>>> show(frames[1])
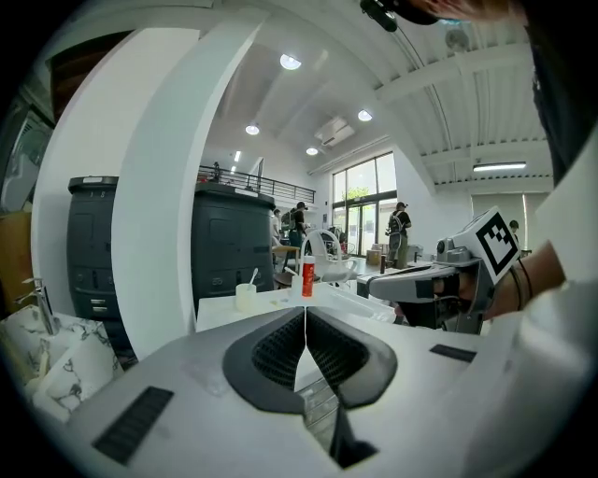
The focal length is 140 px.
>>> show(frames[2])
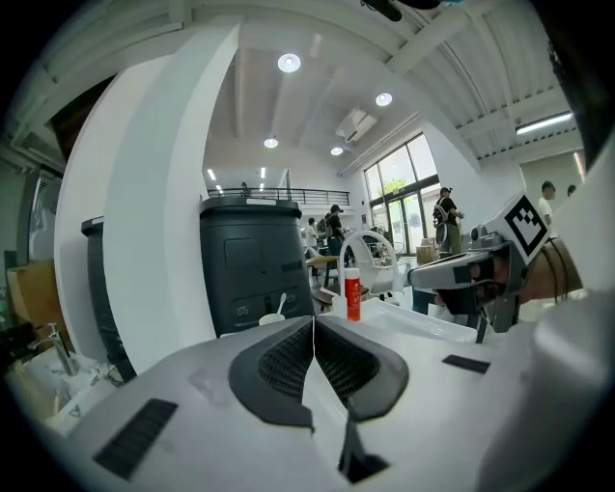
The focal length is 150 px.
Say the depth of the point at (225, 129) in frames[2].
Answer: Roughly 12.1 ft.
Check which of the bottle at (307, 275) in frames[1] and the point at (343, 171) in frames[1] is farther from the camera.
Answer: The point at (343, 171) in frames[1].
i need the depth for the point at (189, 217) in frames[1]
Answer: Roughly 1.5 ft.
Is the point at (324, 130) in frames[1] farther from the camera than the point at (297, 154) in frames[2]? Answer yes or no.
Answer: No.
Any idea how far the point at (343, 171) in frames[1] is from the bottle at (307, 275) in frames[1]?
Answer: Roughly 23.1 ft.
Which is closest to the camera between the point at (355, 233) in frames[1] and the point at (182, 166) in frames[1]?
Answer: The point at (182, 166) in frames[1].
